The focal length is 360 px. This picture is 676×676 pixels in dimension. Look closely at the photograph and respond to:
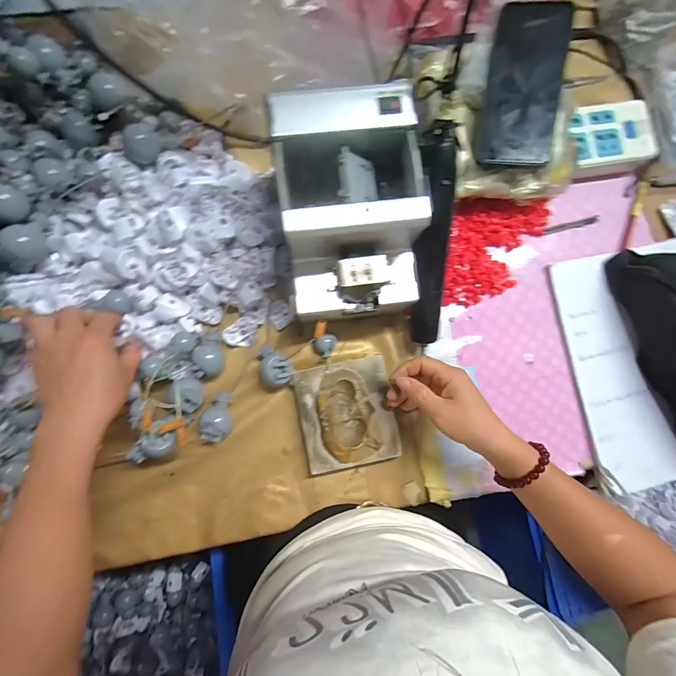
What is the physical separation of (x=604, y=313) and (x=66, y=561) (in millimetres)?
613

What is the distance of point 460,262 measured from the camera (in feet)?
1.47

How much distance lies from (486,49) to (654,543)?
523 millimetres

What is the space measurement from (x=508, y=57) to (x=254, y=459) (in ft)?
1.76

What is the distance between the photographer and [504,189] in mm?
427

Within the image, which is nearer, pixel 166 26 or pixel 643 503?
pixel 166 26

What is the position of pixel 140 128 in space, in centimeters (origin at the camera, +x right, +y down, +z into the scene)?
(-21.1, -22.3, 39.0)

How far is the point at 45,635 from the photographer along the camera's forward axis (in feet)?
0.80

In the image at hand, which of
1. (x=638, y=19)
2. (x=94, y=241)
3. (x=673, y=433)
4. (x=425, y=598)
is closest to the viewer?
(x=425, y=598)

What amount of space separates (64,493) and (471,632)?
0.29 m

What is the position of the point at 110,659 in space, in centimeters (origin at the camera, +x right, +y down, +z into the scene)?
(-39.9, 56.5, 61.9)

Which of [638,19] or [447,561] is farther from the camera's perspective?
[638,19]

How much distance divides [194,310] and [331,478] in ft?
0.82

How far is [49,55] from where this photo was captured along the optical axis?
38.7 cm

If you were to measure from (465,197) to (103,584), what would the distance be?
88.0 centimetres

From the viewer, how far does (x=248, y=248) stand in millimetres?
412

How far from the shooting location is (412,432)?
1.407 ft

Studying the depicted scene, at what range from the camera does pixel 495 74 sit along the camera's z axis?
0.41 metres

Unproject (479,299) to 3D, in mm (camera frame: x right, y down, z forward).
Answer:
(179, -48, 452)

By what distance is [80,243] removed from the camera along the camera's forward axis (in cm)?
37.3

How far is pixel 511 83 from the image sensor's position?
398mm

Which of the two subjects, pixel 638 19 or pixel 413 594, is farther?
pixel 638 19

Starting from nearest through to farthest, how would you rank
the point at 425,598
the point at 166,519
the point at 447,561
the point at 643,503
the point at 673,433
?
the point at 425,598, the point at 447,561, the point at 166,519, the point at 673,433, the point at 643,503
